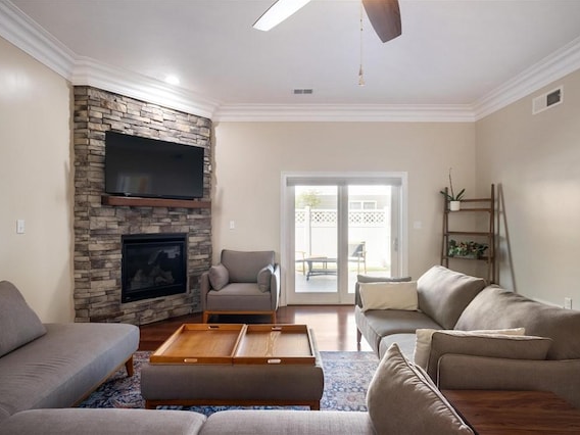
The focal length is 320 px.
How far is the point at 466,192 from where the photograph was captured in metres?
4.69

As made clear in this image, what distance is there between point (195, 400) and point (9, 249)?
209 centimetres

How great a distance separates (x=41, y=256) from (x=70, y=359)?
161 cm

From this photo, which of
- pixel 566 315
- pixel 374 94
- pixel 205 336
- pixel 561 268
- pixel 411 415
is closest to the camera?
pixel 411 415

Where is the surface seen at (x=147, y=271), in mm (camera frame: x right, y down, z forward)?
(-1723, 649, 3909)

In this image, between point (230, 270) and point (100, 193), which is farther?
point (230, 270)

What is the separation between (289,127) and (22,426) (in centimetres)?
412

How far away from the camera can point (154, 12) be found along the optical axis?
249 cm

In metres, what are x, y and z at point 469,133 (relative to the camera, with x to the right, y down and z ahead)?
(2.57, -1.21, 4.68)

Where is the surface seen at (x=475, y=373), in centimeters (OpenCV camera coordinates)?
(77, 65, 136)

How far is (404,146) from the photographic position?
467 cm

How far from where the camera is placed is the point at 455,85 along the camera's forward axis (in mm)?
3852

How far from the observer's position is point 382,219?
188 inches

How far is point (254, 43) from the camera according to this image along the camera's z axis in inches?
115

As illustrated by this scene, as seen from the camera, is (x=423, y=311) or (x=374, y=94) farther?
(x=374, y=94)

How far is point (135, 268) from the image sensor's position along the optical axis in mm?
3800

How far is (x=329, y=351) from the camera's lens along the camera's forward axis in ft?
9.97

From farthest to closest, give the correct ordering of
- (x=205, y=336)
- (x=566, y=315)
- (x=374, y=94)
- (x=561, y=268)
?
(x=374, y=94) > (x=561, y=268) > (x=205, y=336) > (x=566, y=315)

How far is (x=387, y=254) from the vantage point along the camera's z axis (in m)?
4.80

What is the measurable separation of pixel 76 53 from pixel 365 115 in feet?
11.4

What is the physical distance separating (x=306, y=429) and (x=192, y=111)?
3995mm

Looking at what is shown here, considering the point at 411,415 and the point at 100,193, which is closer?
the point at 411,415

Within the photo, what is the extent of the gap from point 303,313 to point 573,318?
3.09 m
